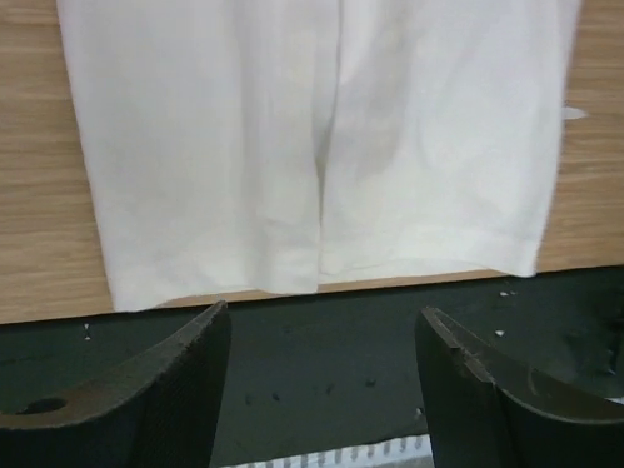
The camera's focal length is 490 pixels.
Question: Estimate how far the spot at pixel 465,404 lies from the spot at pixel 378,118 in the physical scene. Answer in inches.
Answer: 6.6 in

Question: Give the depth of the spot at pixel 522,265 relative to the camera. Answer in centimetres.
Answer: 27.0 cm

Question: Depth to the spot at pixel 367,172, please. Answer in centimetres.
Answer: 23.7 cm

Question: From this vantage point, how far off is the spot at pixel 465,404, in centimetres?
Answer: 9.4 cm

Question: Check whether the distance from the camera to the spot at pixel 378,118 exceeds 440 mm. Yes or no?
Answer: no

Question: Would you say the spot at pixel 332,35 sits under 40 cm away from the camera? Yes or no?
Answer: yes

